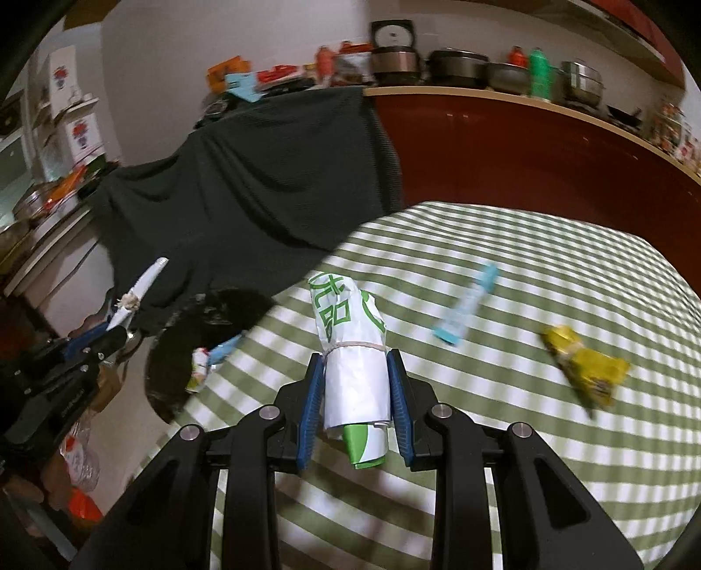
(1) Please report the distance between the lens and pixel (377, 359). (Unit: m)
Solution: 0.104 metres.
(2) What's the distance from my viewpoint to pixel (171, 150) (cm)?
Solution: 167.6 centimetres.
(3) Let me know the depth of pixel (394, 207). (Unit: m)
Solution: 1.245 metres.
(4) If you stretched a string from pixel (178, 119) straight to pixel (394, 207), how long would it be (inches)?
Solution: 76.3 inches.
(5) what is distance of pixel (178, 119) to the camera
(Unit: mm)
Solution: 1493 millimetres.
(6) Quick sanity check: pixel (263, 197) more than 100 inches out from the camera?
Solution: No.
